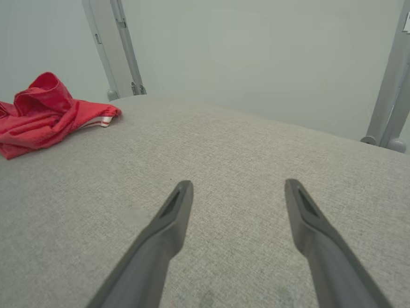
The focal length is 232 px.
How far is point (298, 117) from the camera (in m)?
0.614
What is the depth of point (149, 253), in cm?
7.2
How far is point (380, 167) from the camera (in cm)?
23.7
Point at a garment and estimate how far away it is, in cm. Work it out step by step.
Location: (41, 115)
Endpoints: (31, 82), (54, 145)
Span in pixels = sqrt((54 - 31)**2 + (145 - 82)**2) = 67 px
True span ~ 9.8 cm
Distance from the camera = focal length * true span / span in pixels = 232 * 9.8 / 67 = 33.9 cm
